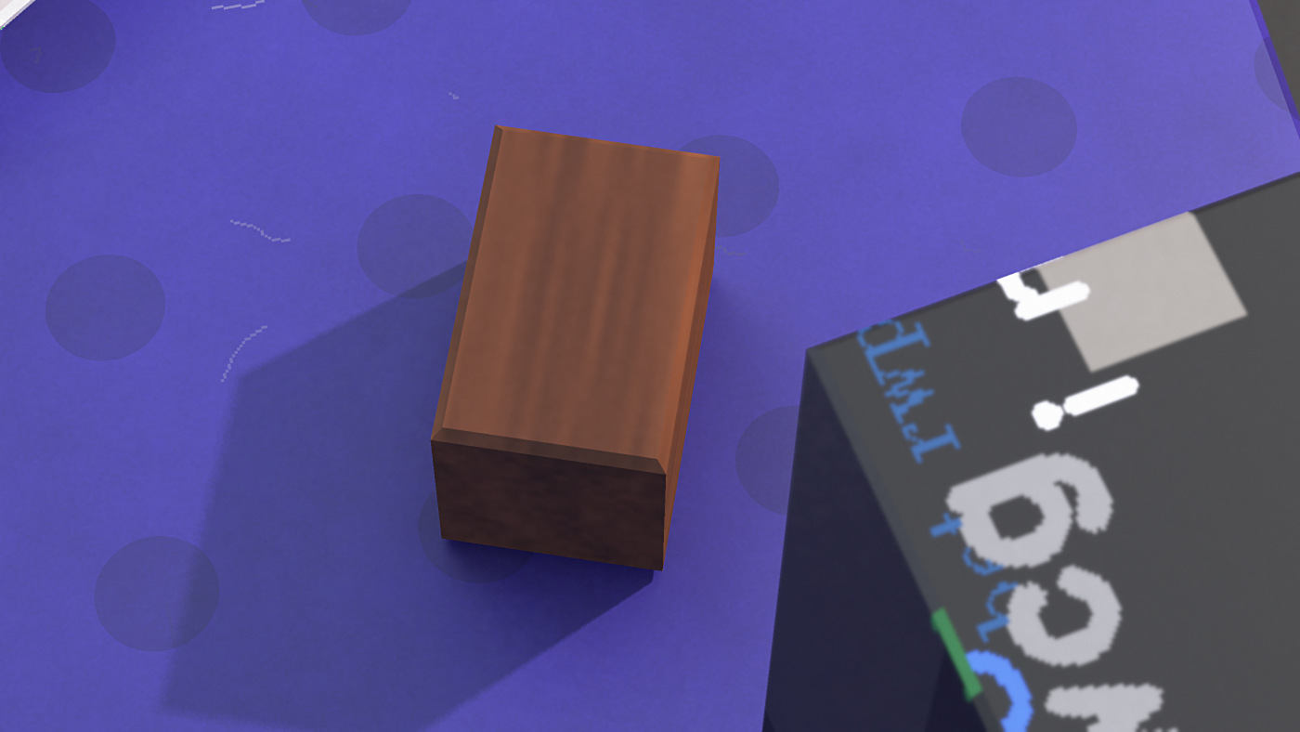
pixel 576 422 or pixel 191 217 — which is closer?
pixel 576 422

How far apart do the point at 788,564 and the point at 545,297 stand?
0.186 m

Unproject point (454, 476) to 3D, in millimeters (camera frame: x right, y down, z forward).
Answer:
(-28, 16, 476)

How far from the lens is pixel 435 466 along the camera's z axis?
0.475 m

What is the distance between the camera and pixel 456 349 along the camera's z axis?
47.2 centimetres

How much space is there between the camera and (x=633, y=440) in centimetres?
46.5

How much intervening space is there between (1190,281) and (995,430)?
0.80 inches

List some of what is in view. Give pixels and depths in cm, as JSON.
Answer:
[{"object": "block", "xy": [576, 347], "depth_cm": 47.2}]

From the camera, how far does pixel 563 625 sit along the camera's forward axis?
0.493 m

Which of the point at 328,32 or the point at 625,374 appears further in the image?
the point at 328,32

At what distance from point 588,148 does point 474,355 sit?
1.46 inches

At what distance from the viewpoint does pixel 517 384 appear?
469 millimetres

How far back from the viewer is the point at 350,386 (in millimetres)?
510

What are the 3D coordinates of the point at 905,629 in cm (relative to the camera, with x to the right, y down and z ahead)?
(2.0, 2.0, 25.8)

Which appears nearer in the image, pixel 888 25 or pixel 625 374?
pixel 625 374

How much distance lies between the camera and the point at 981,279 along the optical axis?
20.45 inches

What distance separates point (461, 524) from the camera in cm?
49.2
